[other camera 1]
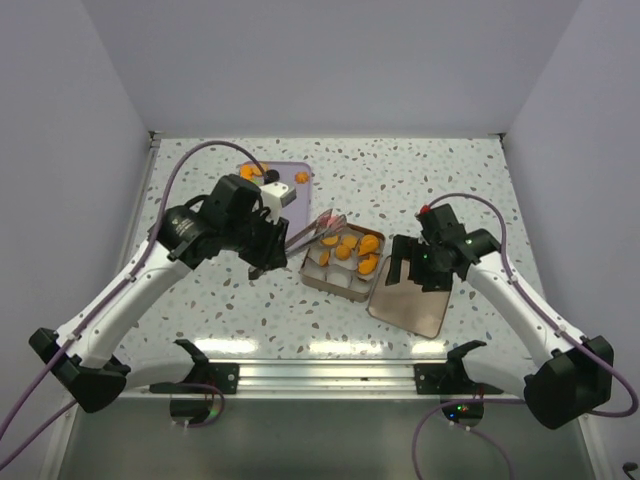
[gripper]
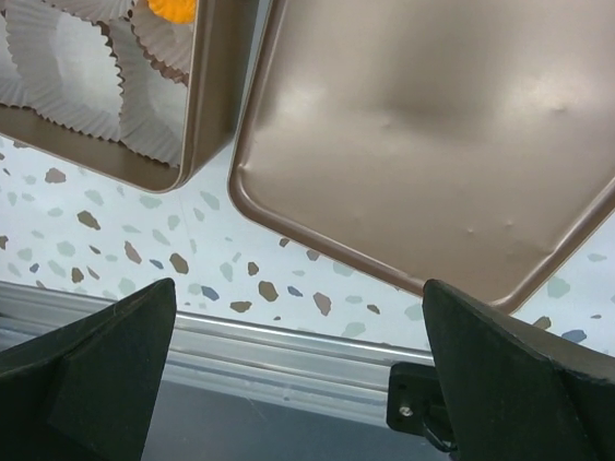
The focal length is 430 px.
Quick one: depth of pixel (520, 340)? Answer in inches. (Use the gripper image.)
Looks like 3.5 inches.
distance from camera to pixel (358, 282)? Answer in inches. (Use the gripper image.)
About 11.2 inches.
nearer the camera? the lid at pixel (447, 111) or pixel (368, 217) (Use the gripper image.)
Should be the lid at pixel (447, 111).
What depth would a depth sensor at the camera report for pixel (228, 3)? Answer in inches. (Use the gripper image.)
Around 7.0 inches.
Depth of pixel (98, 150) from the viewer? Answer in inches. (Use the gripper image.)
9.2 inches from the camera.
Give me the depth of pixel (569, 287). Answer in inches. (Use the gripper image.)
I'd say 9.6 inches.
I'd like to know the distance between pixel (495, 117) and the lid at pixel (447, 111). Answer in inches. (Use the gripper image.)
Close to 0.9 inches.
